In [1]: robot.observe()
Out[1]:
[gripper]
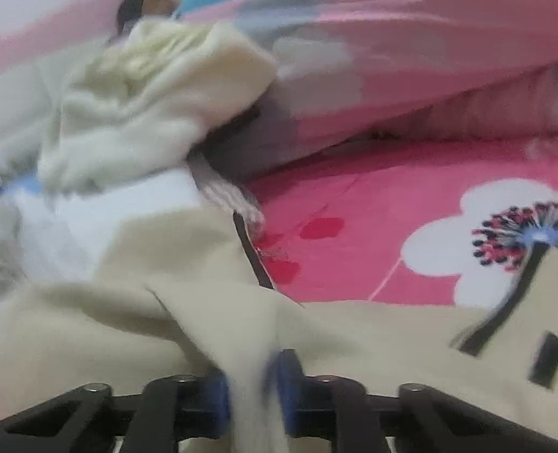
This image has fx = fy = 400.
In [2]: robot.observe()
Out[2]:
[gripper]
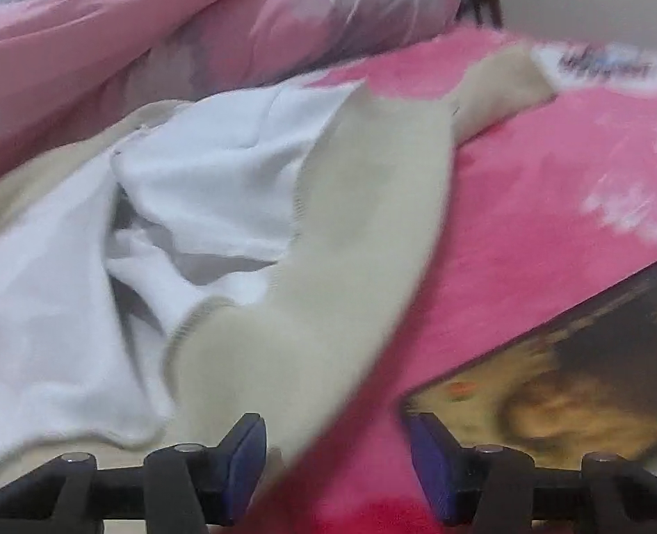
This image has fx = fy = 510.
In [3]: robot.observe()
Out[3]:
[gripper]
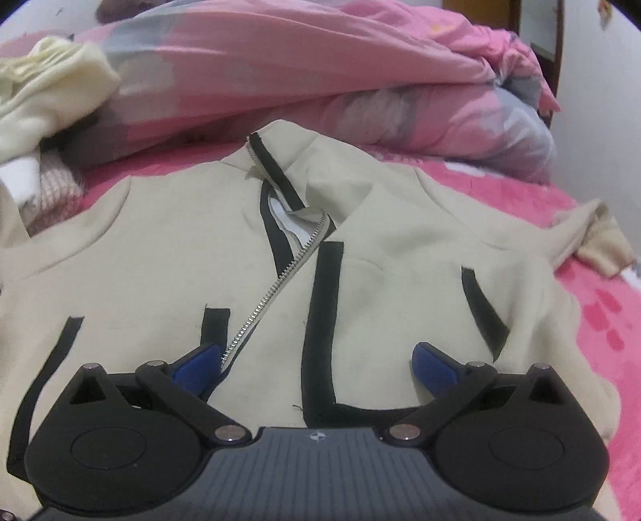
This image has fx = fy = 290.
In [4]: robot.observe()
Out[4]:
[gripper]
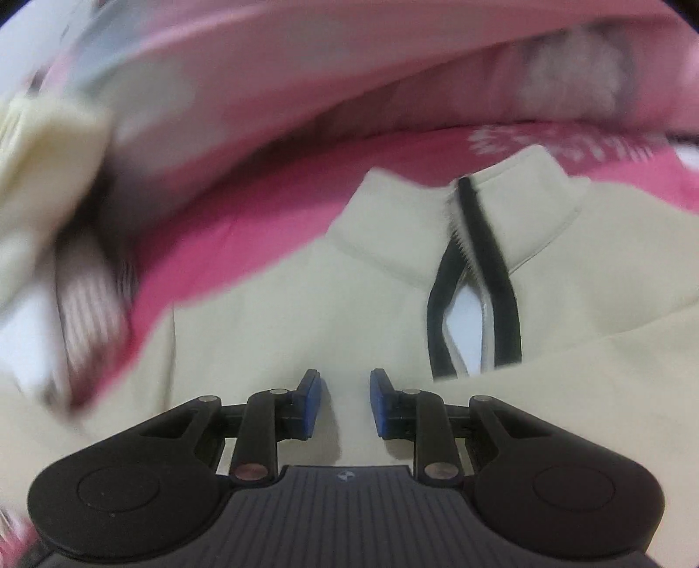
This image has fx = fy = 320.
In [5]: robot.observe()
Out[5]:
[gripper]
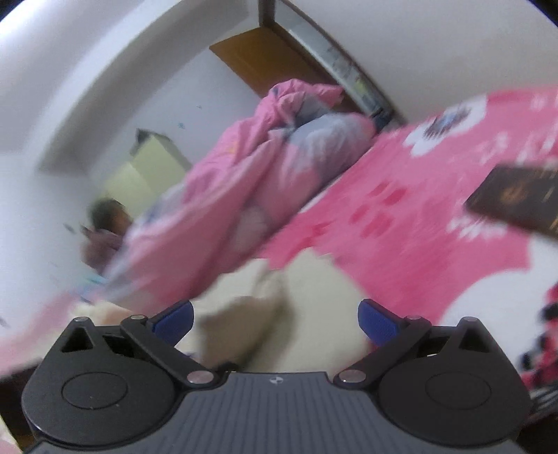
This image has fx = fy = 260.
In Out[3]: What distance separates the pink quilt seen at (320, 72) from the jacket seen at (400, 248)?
0.322 m

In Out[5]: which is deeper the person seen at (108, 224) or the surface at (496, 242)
the person seen at (108, 224)

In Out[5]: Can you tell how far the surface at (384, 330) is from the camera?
0.098 m

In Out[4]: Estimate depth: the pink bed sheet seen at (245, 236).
0.271 m

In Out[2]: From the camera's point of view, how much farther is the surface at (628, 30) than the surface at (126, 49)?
0.563 m

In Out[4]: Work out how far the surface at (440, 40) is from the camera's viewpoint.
0.178 m

